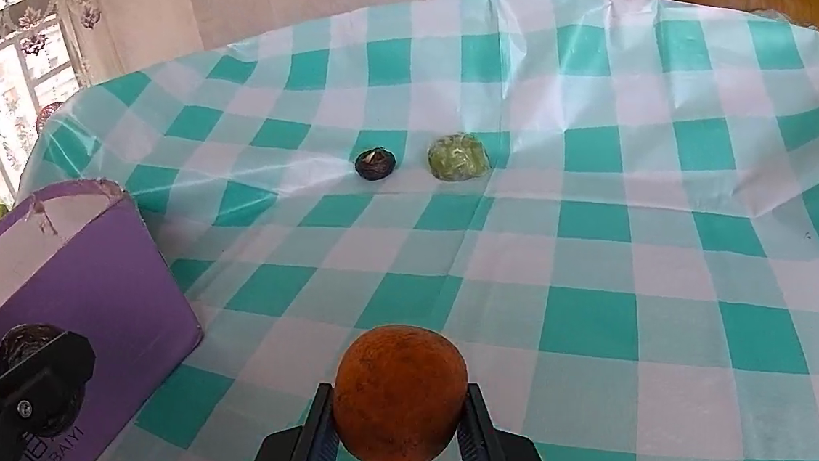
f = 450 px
[request] I'm curious how wide the plastic-wrapped green fruit located at (457, 155) is.
[reply] about 5.6 centimeters
[request] Of the plastic-wrapped green fruit located at (457, 155) and the purple box, which has the smaller depth?
[reply] the purple box
